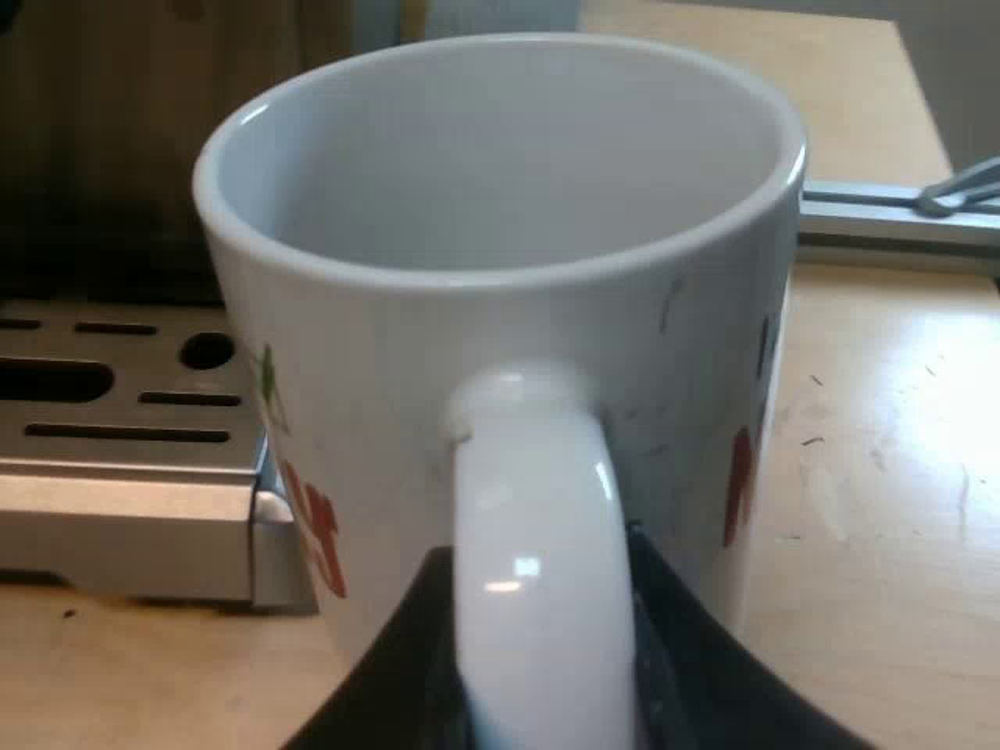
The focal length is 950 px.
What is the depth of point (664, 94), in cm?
14.9
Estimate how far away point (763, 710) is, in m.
0.073
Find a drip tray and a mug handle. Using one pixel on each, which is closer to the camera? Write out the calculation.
Drip tray: pixel (141, 485), depth ~ 30.8 cm
Mug handle: pixel (542, 585), depth ~ 8.3 cm
Compare the depths: 8.3 < 30.8
Closer: mug handle
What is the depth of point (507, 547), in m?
0.086
